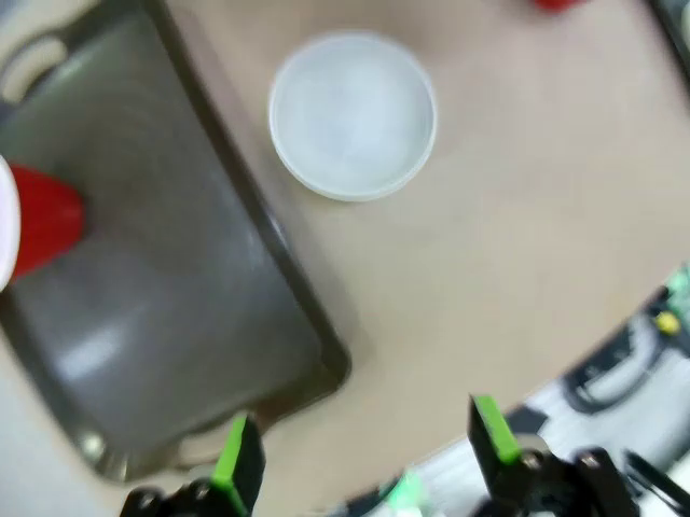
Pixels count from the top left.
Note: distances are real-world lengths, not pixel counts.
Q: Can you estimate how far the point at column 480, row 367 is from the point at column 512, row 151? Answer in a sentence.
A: It comes to 210mm.
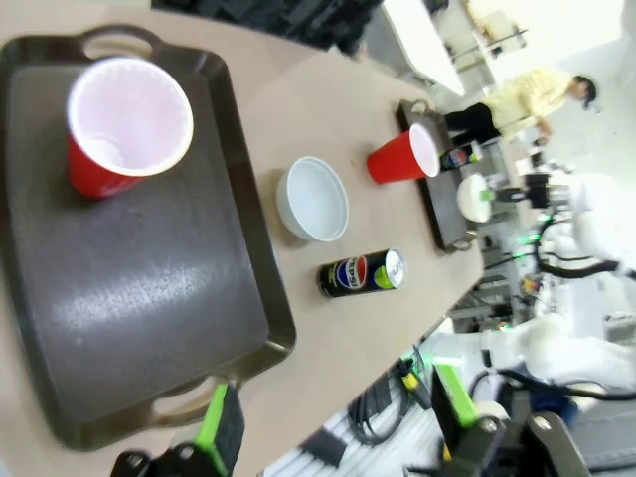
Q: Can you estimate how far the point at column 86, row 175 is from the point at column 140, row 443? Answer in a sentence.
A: It comes to 253mm.
